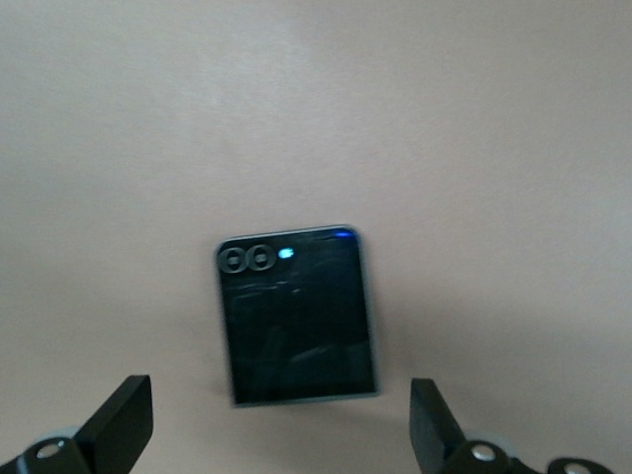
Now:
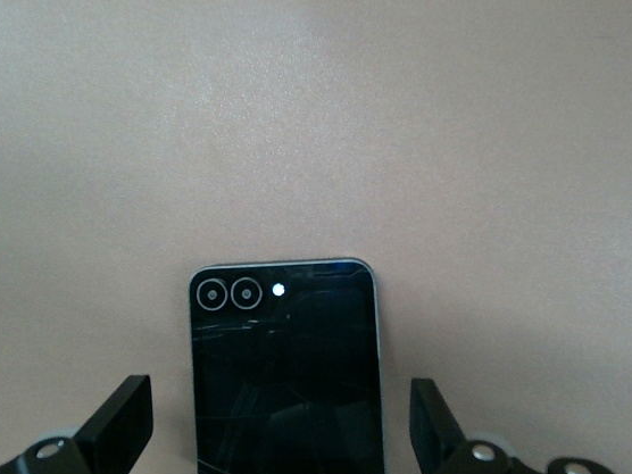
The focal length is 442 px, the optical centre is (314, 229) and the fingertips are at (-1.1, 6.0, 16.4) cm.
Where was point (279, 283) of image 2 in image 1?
[285, 248]
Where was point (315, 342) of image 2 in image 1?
[318, 295]
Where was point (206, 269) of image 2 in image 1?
[226, 241]
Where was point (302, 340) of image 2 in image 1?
[307, 293]
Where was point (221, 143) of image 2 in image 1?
[230, 138]
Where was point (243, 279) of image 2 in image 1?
[257, 246]
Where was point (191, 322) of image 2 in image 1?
[218, 283]
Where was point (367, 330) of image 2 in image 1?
[358, 282]
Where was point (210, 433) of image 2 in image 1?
[246, 368]
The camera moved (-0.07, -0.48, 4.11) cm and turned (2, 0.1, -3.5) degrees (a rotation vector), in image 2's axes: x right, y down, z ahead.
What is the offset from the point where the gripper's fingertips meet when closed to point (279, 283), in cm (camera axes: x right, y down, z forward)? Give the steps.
In image 1: (285, 248)
Lens distortion: small
Corrected for the turn = (285, 248) rotated by (-2, -0.1, 3.5) degrees = (283, 262)
Parallax in y = 262 - 283 = -21 px
Pixels from centre = 262 - 229 = 33 px
Depth = (focal length × move down - pixels from centre × move ahead) / parallax = (442 × (-0.48) - 33 × 4.11) / (-21) = (-212.16 - 135.63) / (-21) = -347.79 / (-21) = 16.6 cm
Right of the camera = (x - centre x) × depth / focal length = (279 - 314) × 16.6 / 442 = -1.3 cm
Down from the camera = (y - centre y) × depth / focal length = (283 - 229) × 16.6 / 442 = 2.0 cm
From the fingertips = (right, down, depth) - fingertips = (-1.3, 2.0, 16.6) - (-1.1, 6.0, 16.4) = (-0.2, -4.0, 0.2) cm
Between the fingers? no
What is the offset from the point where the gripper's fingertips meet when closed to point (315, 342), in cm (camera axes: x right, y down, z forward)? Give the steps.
In image 1: (318, 295)
Lens distortion: small
Corrected for the turn = (318, 295) rotated by (-2, -0.1, 3.5) degrees = (313, 311)
Parallax in y = 311 - 342 = -31 px
Pixels from centre = 311 - 229 = 82 px
Depth = (focal length × move down - pixels from centre × move ahead) / parallax = (442 × (-0.48) - 82 × 4.11) / (-31) = (-212.16 - 337.02) / (-31) = -549.18 / (-31) = 17.7 cm
Right of the camera = (x - centre x) × depth / focal length = (315 - 314) × 17.7 / 442 = 0.0 cm
Down from the camera = (y - centre y) × depth / focal length = (342 - 229) × 17.7 / 442 = 4.5 cm
From the fingertips = (right, down, depth) - fingertips = (0.0, 4.5, 17.7) - (-1.1, 6.0, 16.4) = (1.1, -1.5, 1.3) cm
Between the fingers? maybe
